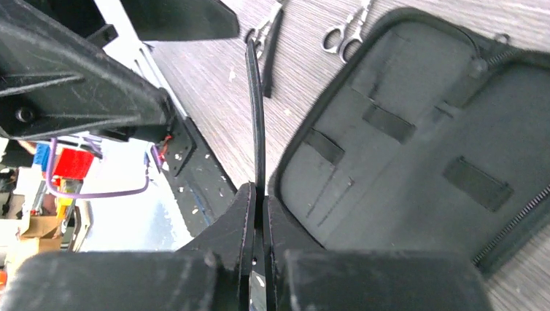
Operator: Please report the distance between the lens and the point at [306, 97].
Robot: 0.343 m.
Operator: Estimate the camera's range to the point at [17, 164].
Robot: 1.161 m.
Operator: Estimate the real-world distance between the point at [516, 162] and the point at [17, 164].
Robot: 1.484 m.
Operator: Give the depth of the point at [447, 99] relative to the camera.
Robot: 0.232 m.
